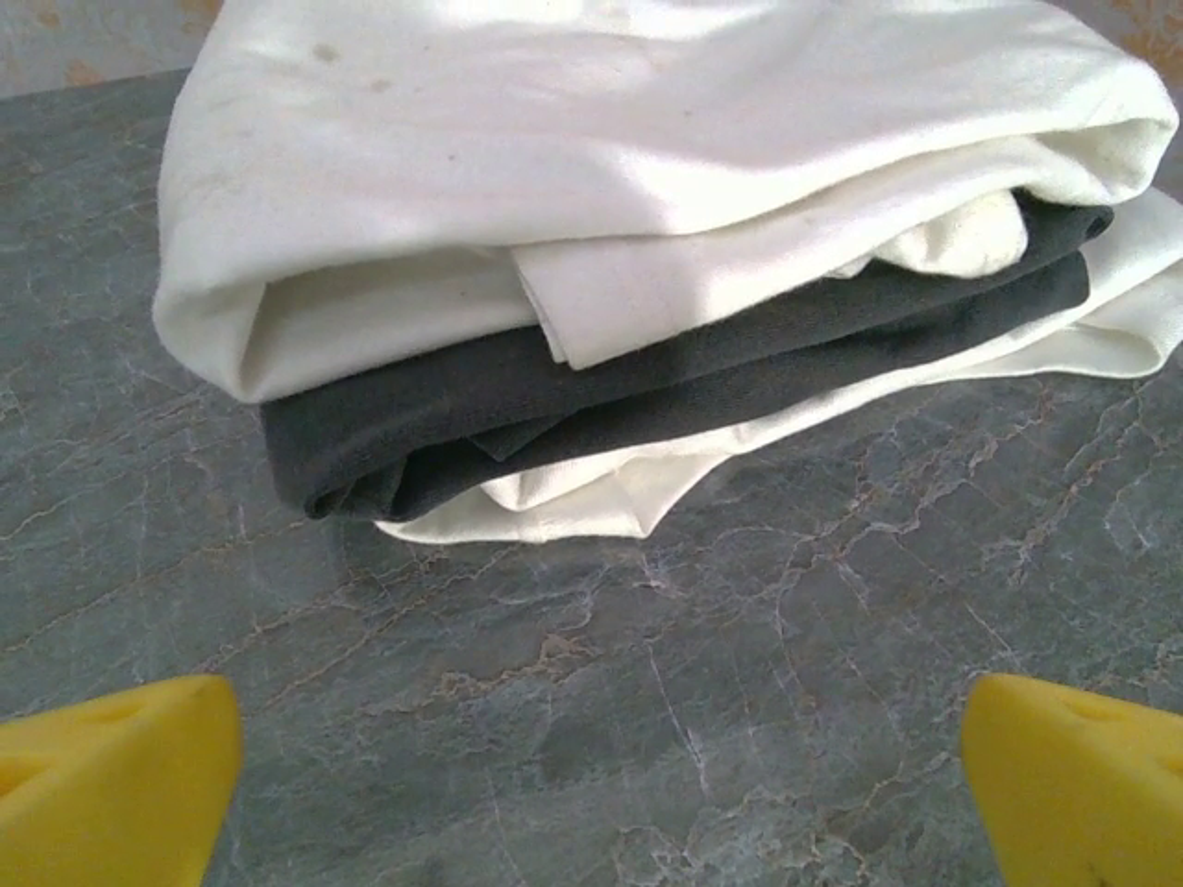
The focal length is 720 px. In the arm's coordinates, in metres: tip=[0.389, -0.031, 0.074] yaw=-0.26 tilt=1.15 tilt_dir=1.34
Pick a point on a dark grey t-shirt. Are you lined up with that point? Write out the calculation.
Dark grey t-shirt: pixel (555, 388)
Where the gripper would land, going straight down: (620, 816)
Offset right in the picture ≈ -0.010 m
Offset up in the picture ≈ 0.070 m
Picture right, in the arm's axes = (cos(yaw), sin(yaw)) = (cos(-0.26), sin(-0.26)) = (0.966, -0.257)
Picture up, in the arm's axes = (-sin(yaw), cos(yaw)) = (0.257, 0.966)
Move = offset right × picture right + offset up × picture up = -0.010 × (0.966, -0.257) + 0.070 × (0.257, 0.966) = (0.008, 0.070) m
New position = tip + move = (0.389, -0.031) + (0.008, 0.070) = (0.397, 0.039) m
Length of the move = √(0.008² + 0.070²) = 0.070 m
Lined up (within 0.02 m)? 0.070 ≥ 0.02, so no
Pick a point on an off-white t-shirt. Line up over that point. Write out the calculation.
Off-white t-shirt: pixel (610, 132)
Where the gripper would land, going straight down: (620, 816)
Offset right in the picture ≈ 0.004 m
Offset up in the picture ≈ 0.121 m
Picture right, in the arm's axes = (cos(yaw), sin(yaw)) = (cos(-0.26), sin(-0.26)) = (0.966, -0.257)
Picture up, in the arm's axes = (-sin(yaw), cos(yaw)) = (0.257, 0.966)
Move = offset right × picture right + offset up × picture up = 0.004 × (0.966, -0.257) + 0.121 × (0.257, 0.966) = (0.035, 0.116) m
New position = tip + move = (0.389, -0.031) + (0.035, 0.116) = (0.424, 0.085) m
Length of the move = √(0.035² + 0.116²) = 0.121 m
Already lined up (within 0.02 m)? 0.121 ≥ 0.02, so no
